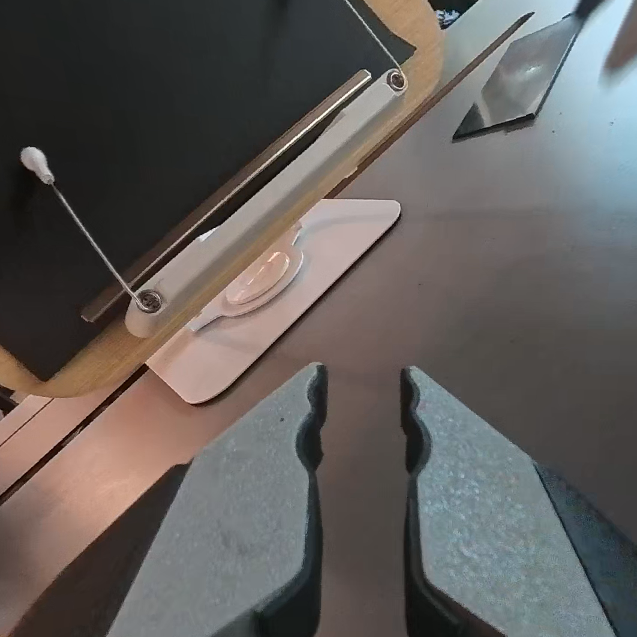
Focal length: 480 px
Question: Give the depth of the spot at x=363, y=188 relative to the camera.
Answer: Around 48.1 centimeters.

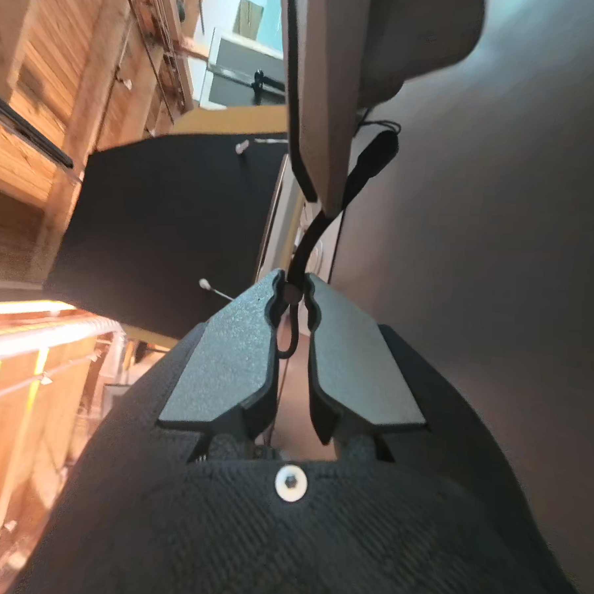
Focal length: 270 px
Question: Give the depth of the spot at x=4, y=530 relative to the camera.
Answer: Around 387.9 centimeters.

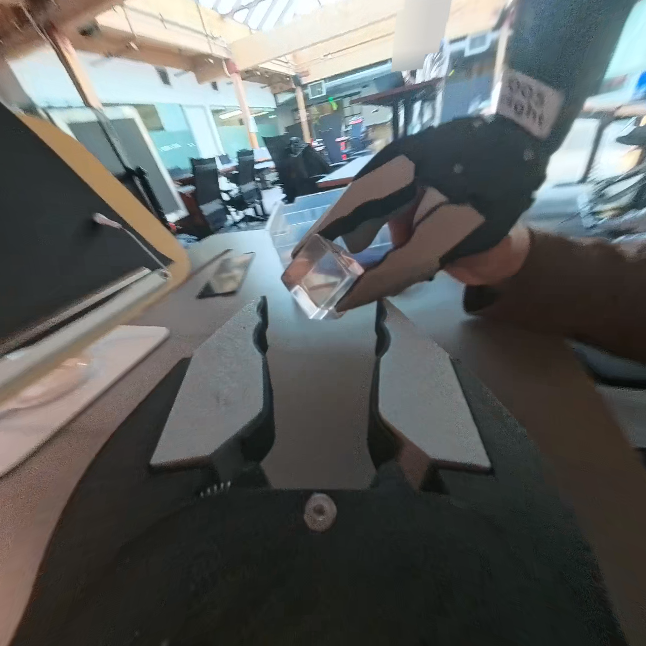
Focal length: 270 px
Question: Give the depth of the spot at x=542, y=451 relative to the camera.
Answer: Around 17.4 centimeters.

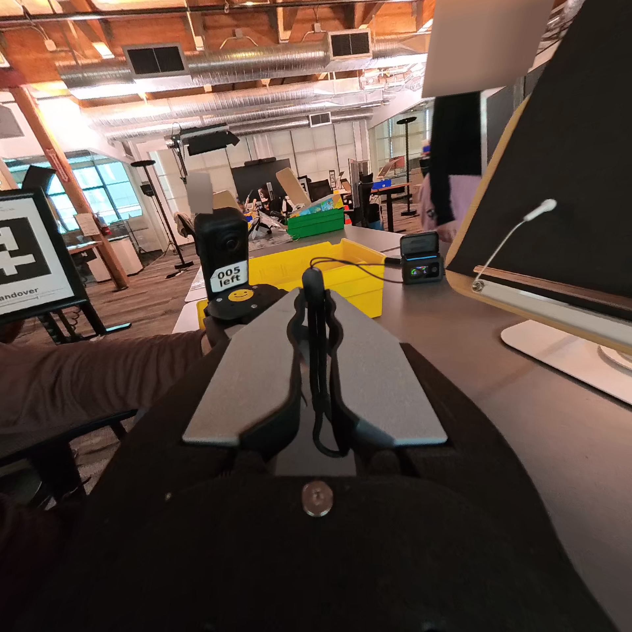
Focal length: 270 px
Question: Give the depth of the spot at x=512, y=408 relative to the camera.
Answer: Around 24.3 centimeters.

